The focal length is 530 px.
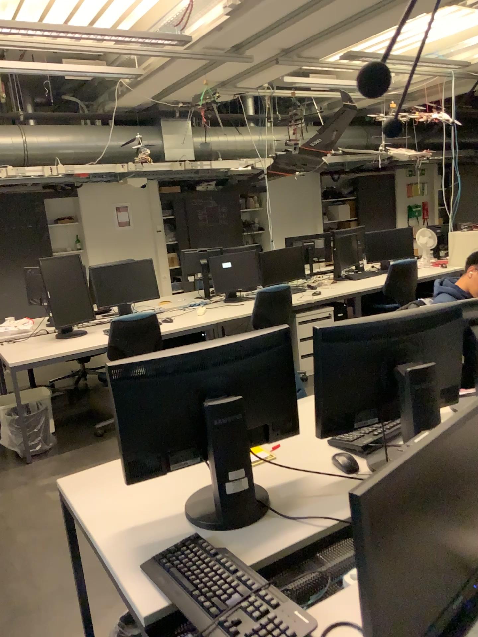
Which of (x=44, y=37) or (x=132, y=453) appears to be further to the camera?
(x=44, y=37)

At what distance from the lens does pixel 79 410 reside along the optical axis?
426 cm

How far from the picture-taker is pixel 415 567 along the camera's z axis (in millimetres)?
939

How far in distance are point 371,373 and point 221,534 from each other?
0.64 meters

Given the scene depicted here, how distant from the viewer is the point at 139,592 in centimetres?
123

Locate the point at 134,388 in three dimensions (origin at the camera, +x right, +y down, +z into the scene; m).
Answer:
(-0.28, 0.20, 1.41)

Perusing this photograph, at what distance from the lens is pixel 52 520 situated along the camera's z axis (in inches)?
113

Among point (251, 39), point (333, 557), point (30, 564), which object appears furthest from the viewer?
point (251, 39)

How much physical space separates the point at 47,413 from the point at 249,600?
3.05m

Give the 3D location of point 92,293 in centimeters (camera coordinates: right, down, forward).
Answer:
(-122, -15, 444)

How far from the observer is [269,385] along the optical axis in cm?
157

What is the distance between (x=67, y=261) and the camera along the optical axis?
13.8ft

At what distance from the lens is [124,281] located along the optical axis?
4.55 meters

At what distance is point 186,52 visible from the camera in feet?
13.8

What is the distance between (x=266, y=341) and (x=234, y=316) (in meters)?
3.09

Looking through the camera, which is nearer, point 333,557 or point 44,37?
point 333,557

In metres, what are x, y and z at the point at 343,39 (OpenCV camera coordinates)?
(0.83, -2.12, 4.13)

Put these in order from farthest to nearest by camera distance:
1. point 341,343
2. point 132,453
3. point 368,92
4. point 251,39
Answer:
point 251,39 > point 341,343 > point 132,453 > point 368,92

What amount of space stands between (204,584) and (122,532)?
0.36 metres

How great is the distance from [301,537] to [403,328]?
0.70 metres

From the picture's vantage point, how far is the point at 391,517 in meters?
0.88

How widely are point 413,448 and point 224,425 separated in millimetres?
597

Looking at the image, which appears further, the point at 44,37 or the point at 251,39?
the point at 251,39
